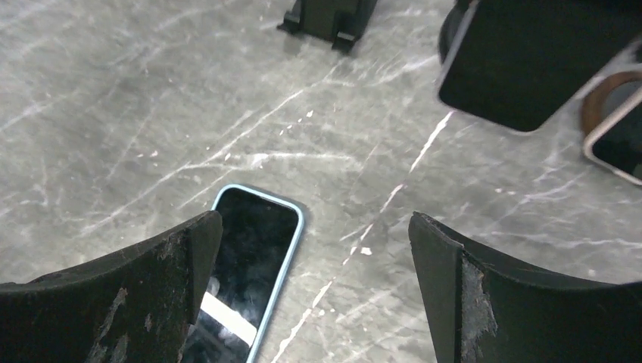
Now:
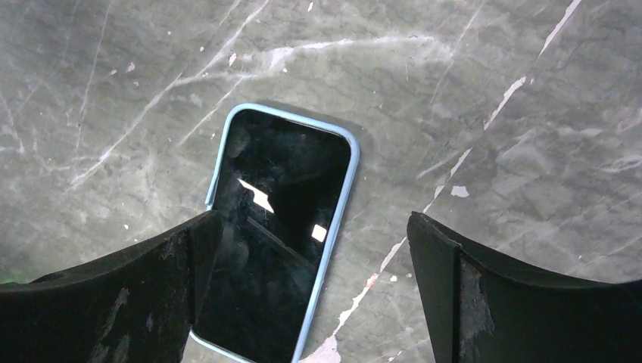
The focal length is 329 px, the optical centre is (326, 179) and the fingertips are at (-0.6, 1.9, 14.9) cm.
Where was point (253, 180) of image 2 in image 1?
[231, 234]
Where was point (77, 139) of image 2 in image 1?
[96, 198]
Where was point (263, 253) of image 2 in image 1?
[230, 288]
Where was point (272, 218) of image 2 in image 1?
[240, 261]
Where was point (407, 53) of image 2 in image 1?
[337, 164]
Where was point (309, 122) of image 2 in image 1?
[274, 199]
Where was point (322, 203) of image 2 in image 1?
[277, 253]
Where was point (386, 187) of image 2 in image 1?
[320, 246]
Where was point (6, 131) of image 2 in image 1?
[35, 188]
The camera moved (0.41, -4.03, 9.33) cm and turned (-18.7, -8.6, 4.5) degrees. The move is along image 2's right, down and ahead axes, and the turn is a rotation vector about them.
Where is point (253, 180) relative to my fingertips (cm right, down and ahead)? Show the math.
Match in image 1: (231, 234)
Lens distortion: small
Without the rotation = (231, 234) rotated by (18.7, 8.6, -4.5) degrees = (283, 131)
Disparity in y = 131 - 180 = -49 px
Pixels from centre = 131 - 179 = -48 px
Depth = (focal length × move down - pixels from centre × move ahead) / disparity = (329 × (-4.03) - (-48) × 9.33) / (-49) = (-1325.87 - (-447.84)) / (-49) = -878.03 / (-49) = 17.9 cm
Right of the camera = (x - centre x) × depth / focal length = (253 - 326) × 17.9 / 329 = -4.0 cm
Down from the camera = (y - centre y) × depth / focal length = (180 - 179) × 17.9 / 329 = 0.1 cm
Offset = (right, down, depth) - fingertips = (-4.0, 0.1, 17.9) - (-0.6, 1.9, 14.9) = (-3.4, -1.8, 3.0) cm
If I closed now, would that point be between the fingertips? no
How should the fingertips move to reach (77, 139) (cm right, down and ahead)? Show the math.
Match in image 1: (96, 198)
Lens distortion: small
Without the rotation = (96, 198) rotated by (18.7, 8.6, -4.5) degrees = (156, 107)
Disparity in x = 156 - 77 = 79 px
Pixels from centre = 156 - 326 = -170 px
Depth = (focal length × move right - pixels from centre × move ahead) / disparity = (329 × 0.41 - (-170) × 9.33) / 79 = (134.89 - (-1586.1)) / 79 = 1720.99 / 79 = 21.8 cm
Right of the camera ≈ -16.7 cm
Down from the camera ≈ -2.7 cm
Offset = (right, down, depth) - fingertips = (-16.7, -2.7, 21.8) - (-0.6, 1.9, 14.9) = (-16.1, -4.6, 6.9) cm
If I closed now, would that point be between the fingertips? no
